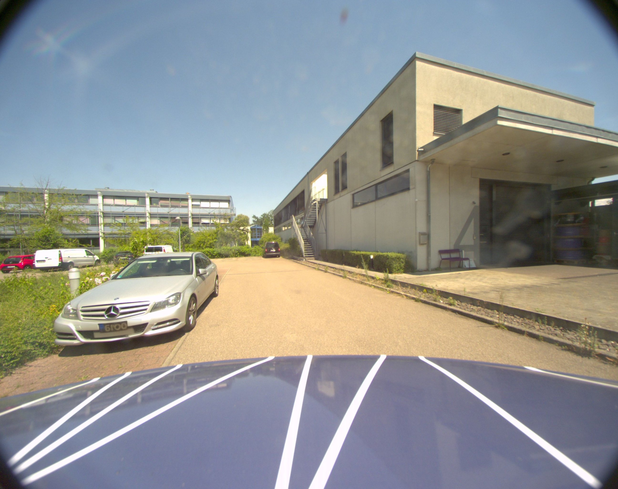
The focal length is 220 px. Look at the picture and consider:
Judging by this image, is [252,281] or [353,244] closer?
[252,281]

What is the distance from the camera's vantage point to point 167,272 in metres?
6.27

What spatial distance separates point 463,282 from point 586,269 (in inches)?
294

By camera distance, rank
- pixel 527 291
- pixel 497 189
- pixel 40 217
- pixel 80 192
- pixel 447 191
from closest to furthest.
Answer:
1. pixel 527 291
2. pixel 447 191
3. pixel 497 189
4. pixel 40 217
5. pixel 80 192

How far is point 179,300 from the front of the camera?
3.84 metres

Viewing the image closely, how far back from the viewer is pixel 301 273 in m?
12.6

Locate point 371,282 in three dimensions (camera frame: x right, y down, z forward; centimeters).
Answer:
(238, 138, 847)

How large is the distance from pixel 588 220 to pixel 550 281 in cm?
848

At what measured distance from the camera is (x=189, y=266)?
5.02 m

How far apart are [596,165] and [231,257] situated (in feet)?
96.0

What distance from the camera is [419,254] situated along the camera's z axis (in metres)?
9.21

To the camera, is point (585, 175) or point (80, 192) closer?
point (585, 175)

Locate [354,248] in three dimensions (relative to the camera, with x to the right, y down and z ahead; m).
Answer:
(2.96, 0.11, 14.44)

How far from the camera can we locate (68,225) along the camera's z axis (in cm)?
2818

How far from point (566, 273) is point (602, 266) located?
3.19m

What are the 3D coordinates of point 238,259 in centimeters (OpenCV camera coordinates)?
(-853, 144, 2571)

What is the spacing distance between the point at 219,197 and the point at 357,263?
32530 millimetres

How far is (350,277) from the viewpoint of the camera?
10045mm

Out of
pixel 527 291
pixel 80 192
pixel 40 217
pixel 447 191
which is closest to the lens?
pixel 527 291

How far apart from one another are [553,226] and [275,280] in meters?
15.1

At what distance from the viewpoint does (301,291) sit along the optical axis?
783 cm

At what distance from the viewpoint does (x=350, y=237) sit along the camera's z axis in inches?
591

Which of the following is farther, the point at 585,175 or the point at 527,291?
the point at 585,175
